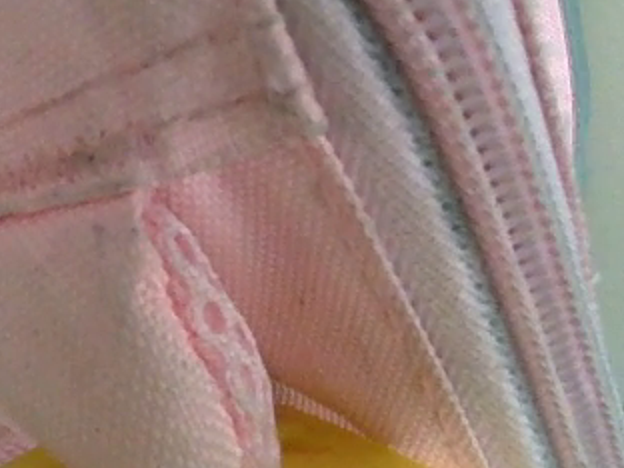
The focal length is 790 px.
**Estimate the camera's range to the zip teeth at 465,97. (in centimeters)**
Around 7.3 centimeters

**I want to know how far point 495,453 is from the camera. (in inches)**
Around 3.4 inches

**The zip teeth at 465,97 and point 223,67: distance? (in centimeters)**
Around 2.3 centimeters

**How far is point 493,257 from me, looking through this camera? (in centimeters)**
Around 7.9 centimeters

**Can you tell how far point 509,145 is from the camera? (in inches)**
Around 3.0 inches

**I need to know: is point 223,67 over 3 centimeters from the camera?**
Yes

